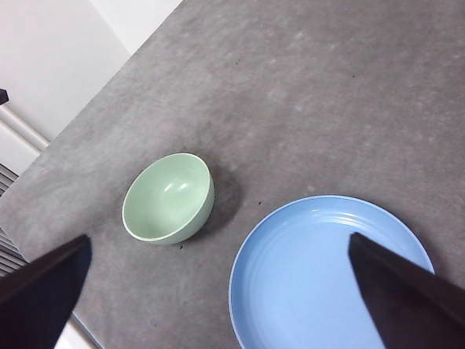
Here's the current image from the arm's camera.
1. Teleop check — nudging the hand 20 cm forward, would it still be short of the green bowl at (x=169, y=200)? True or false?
True.
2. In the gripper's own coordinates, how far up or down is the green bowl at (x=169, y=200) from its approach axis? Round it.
Down by 18 cm.
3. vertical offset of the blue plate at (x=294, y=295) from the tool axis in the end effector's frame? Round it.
Down by 20 cm.
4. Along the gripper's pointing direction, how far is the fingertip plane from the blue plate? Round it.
Approx. 19 cm.
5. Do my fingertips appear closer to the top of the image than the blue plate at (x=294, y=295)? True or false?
True.
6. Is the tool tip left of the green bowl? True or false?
False.
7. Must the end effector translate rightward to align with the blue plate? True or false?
True.
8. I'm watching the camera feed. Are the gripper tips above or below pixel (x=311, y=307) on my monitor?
Above.
